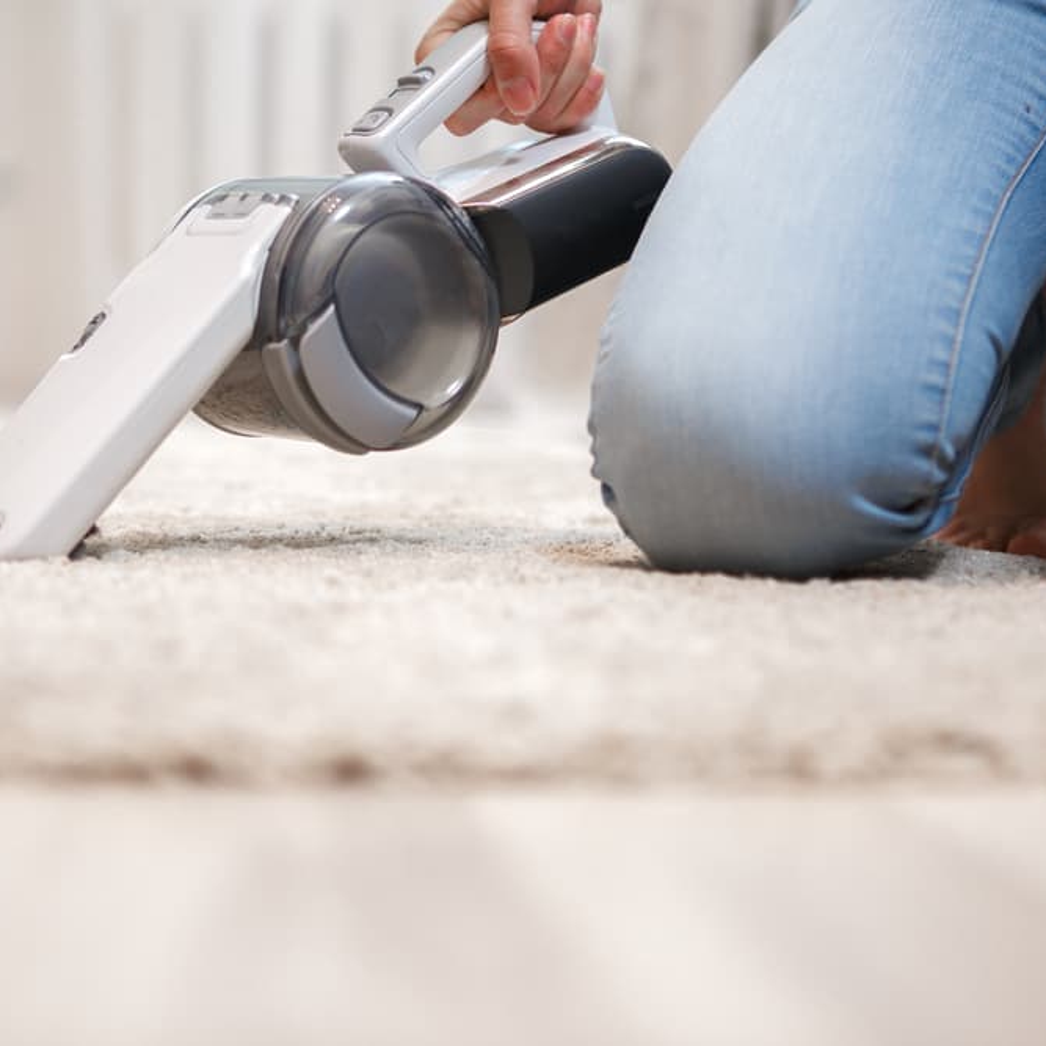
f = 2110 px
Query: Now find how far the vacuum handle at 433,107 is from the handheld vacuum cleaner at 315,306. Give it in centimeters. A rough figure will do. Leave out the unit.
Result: 15
